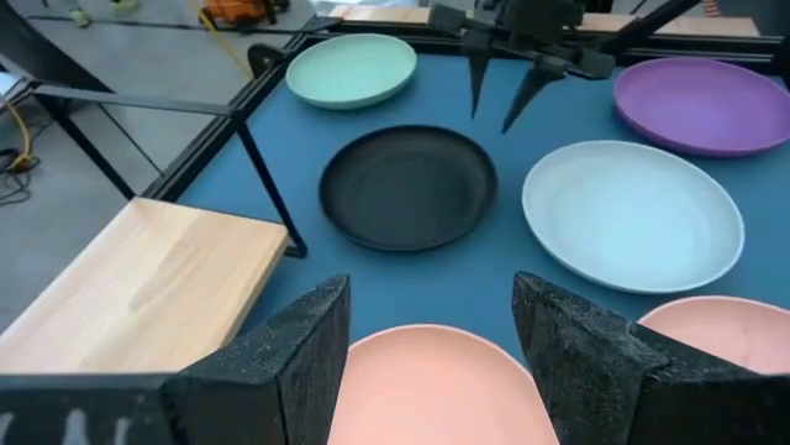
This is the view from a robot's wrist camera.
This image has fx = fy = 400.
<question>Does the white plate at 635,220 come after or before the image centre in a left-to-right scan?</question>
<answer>After</answer>
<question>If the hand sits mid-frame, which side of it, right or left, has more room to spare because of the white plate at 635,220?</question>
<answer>Left</answer>
